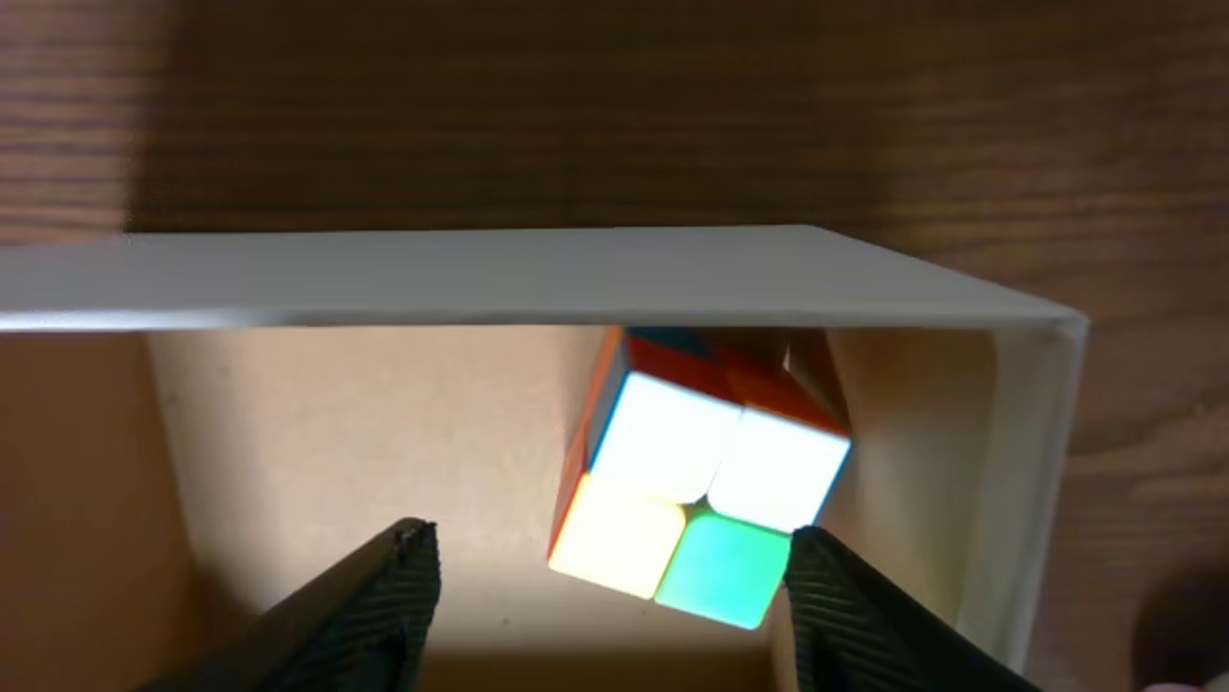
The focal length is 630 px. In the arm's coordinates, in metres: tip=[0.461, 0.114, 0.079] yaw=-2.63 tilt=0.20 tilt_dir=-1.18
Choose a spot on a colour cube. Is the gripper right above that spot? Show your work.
Colour cube: at (705, 452)
Spot straight below the gripper: (605, 482)
Gap right in the image ~ 0.020 m
Gap up in the image ~ 0.007 m
Image right, in the arm's axes = (cos(yaw), sin(yaw)) = (cos(-2.63), sin(-2.63)) = (-0.872, -0.490)
Image up, in the arm's axes = (-sin(yaw), cos(yaw)) = (0.490, -0.872)
Move = gap right * image right + gap up * image up = 0.020 * (-0.872, -0.490) + 0.007 * (0.490, -0.872) = (-0.014, -0.016) m
Goal = tip + move = (0.461, 0.114) + (-0.014, -0.016) = (0.447, 0.098) m
Distance to move = sqrt((-0.014)**2 + (-0.016)**2) = 0.021 m
Lined up (within 0.02 m)? 0.021 >= 0.02, so no
